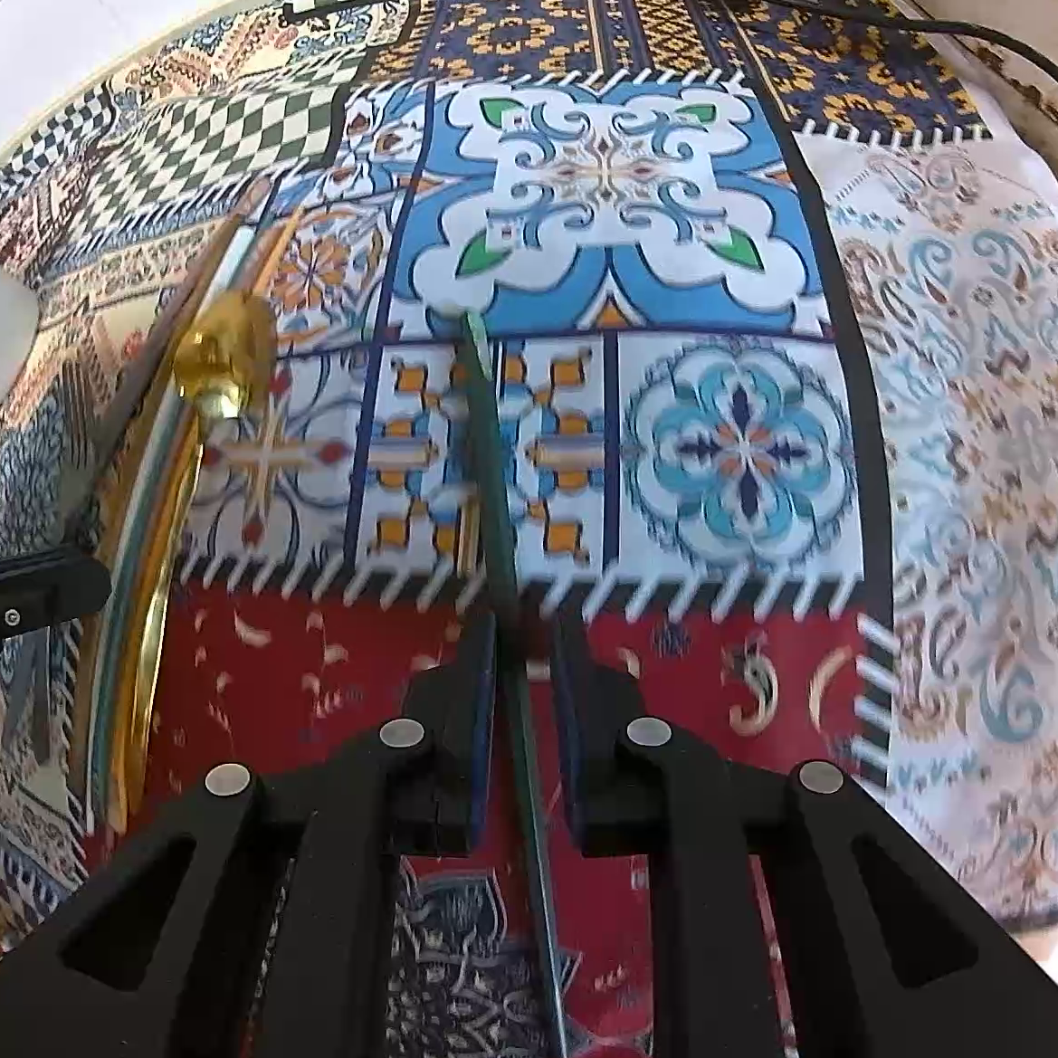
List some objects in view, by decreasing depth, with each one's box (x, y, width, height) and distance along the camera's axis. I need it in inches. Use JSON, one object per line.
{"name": "metal fork", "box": [58, 353, 39, 116], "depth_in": 7.1}
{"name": "gold spoon", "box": [109, 291, 167, 541], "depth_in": 6.1}

